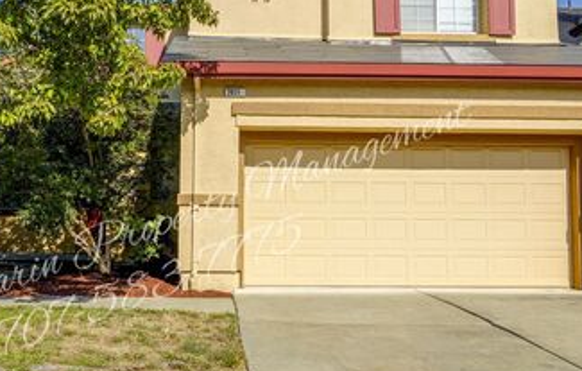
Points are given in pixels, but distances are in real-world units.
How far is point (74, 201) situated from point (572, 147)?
8.31m

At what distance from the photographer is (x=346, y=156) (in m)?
10.0

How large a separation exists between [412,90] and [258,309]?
4.32m

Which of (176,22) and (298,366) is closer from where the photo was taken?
(298,366)

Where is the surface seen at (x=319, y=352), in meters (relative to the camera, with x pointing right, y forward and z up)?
(0.26, 5.90, -1.61)

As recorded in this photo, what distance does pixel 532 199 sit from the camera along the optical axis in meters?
10.5

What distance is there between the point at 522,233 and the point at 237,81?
5239 millimetres

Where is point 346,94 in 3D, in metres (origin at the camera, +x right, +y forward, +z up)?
(0.83, 9.67, 1.42)

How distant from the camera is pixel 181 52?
9.91 meters

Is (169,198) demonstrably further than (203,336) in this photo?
Yes

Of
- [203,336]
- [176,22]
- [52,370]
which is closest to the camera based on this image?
[52,370]

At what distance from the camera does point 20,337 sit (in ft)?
19.3

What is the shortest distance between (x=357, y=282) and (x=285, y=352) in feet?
13.7

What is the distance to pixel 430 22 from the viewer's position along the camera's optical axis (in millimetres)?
12051

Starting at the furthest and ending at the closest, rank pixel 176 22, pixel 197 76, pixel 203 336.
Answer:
pixel 197 76
pixel 176 22
pixel 203 336

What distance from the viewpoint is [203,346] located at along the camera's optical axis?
5895 millimetres

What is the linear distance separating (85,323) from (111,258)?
4.08 m

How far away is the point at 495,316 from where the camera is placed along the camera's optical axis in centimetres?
782

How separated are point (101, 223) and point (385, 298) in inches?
191

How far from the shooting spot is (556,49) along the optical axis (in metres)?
11.5

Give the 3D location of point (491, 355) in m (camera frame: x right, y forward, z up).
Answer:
(1.87, 6.00, -1.61)

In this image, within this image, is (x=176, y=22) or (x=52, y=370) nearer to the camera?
(x=52, y=370)

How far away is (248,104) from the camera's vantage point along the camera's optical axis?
945 cm
